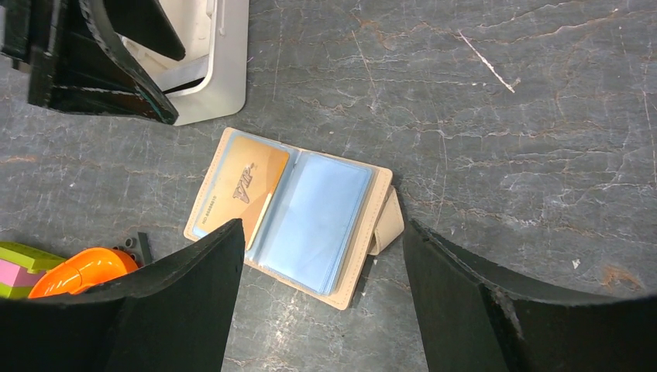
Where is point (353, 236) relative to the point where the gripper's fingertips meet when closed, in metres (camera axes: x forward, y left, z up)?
(0.085, -0.020, -0.018)

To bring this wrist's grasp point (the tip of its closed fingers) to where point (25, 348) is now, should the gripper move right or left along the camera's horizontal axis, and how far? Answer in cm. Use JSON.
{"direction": "left", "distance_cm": 4.0}

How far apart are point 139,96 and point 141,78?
0.018m

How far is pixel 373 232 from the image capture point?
0.756 ft

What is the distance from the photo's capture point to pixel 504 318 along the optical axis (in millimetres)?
65

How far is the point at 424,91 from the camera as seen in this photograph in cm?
26.1

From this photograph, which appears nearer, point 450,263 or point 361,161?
point 450,263

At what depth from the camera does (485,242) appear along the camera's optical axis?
0.221 meters

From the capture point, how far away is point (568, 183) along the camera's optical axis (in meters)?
0.214

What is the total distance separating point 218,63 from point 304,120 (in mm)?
82

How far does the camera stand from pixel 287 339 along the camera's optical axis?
0.245m

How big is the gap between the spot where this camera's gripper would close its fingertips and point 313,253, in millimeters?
98

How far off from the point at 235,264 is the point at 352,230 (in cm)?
11.4

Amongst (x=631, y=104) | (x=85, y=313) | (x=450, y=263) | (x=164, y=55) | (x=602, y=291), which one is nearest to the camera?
(x=85, y=313)

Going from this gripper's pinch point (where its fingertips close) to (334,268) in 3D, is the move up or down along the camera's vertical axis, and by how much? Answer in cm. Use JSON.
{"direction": "down", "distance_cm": 4.0}

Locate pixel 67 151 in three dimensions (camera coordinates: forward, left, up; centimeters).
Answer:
(37.8, 29.6, 4.1)

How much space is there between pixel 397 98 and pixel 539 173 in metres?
0.115

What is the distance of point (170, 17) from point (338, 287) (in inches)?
12.70

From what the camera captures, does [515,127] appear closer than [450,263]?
No

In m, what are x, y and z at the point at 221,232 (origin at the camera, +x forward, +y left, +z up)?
(0.123, 0.038, -0.017)

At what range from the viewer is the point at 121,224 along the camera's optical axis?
1.063 ft

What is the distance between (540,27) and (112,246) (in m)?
0.411

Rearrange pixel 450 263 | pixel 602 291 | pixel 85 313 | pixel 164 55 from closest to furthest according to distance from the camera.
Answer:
pixel 85 313 < pixel 450 263 < pixel 602 291 < pixel 164 55

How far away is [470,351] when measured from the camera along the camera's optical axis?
0.080 meters

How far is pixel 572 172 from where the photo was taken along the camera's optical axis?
0.215 metres

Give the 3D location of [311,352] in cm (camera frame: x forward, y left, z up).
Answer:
(23.7, 1.1, -11.7)

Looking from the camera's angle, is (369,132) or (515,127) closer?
(515,127)
